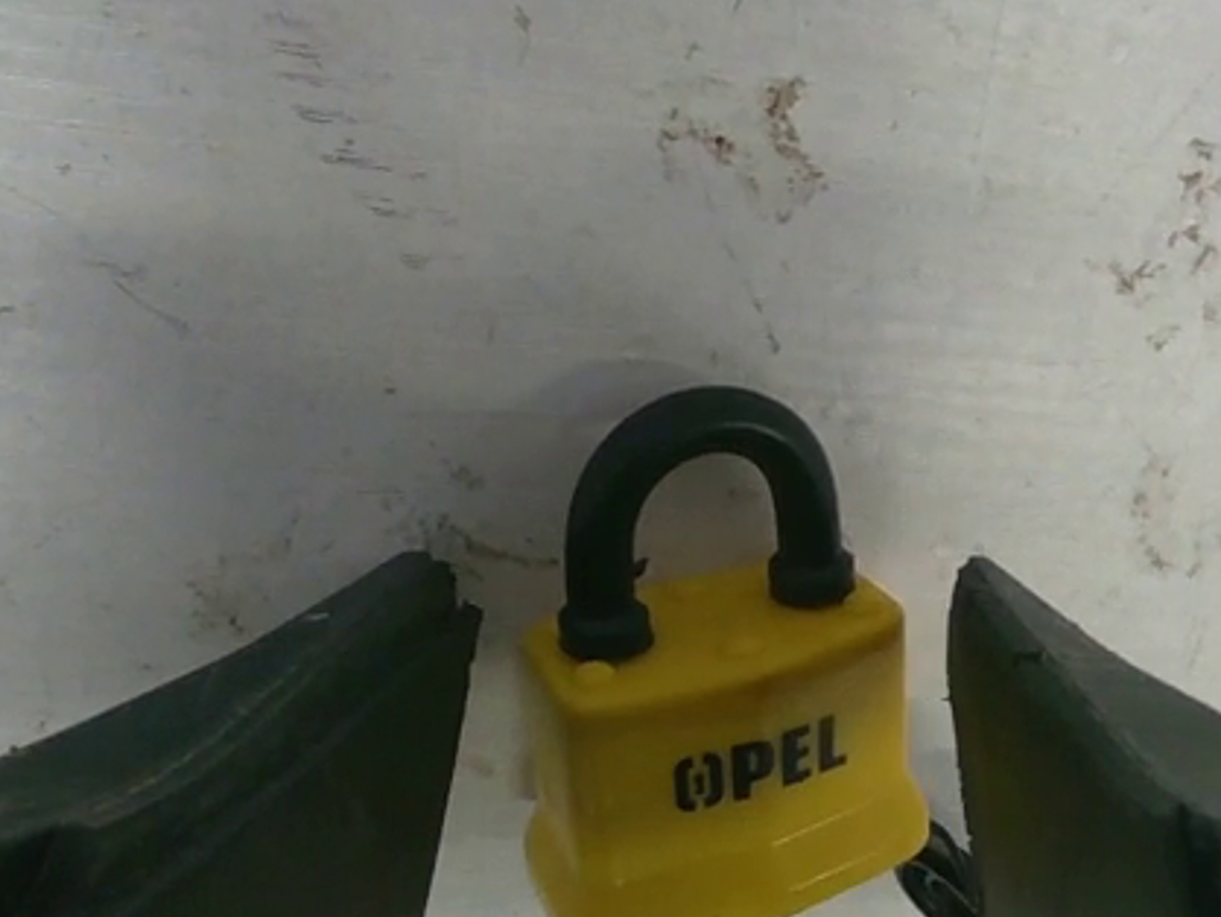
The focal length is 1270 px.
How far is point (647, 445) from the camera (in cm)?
13.8
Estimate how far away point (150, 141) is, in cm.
12.2
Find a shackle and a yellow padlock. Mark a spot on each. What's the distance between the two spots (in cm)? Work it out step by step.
Shackle: at (702, 419), depth ≈ 14.1 cm
Yellow padlock: at (728, 798), depth ≈ 14.2 cm
Gap across the image ≈ 4.3 cm
Depth gap = 14.2 - 14.1 = 0.1 cm
Straight-line distance = √(gap across the image² + depth gap²) = √(4.3² + 0.1²) = 4.3 cm
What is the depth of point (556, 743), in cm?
13.8
